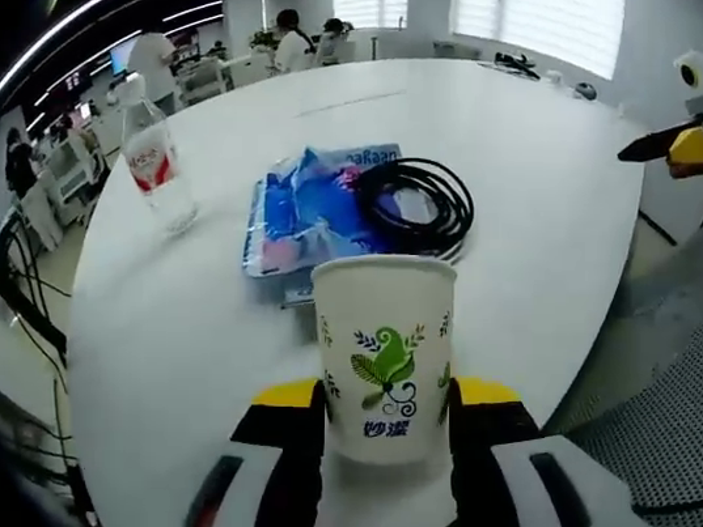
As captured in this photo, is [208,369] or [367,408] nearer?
[367,408]

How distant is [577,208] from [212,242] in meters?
0.42

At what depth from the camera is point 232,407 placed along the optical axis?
15.3 centimetres

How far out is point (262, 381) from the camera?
0.17 meters

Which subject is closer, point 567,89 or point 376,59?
point 567,89

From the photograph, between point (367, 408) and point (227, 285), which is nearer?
point (367, 408)

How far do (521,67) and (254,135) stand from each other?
1.69 m

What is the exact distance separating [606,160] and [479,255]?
0.48m

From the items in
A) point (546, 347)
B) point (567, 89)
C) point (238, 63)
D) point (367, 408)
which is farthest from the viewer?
point (238, 63)

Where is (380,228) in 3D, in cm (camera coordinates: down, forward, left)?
(-2.8, 22.0, -2.3)

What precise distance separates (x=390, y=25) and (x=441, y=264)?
13.292ft

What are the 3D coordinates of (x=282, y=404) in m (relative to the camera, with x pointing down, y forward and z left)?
(0.051, 0.090, 0.027)

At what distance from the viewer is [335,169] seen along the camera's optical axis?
27.4 centimetres

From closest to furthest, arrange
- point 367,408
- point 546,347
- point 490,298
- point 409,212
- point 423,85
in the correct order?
point 367,408
point 546,347
point 490,298
point 409,212
point 423,85

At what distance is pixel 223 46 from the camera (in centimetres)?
379.7

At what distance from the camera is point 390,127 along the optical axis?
1.344 ft

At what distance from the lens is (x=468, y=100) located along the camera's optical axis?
1.787ft

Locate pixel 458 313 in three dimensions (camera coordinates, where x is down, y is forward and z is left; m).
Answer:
(0.036, 0.186, -0.076)

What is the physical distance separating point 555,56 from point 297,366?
278.2 cm

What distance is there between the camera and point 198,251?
0.821 feet

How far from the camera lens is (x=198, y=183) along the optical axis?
345 mm

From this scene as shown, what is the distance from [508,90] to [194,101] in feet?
9.84

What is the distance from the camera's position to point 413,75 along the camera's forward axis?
746 millimetres
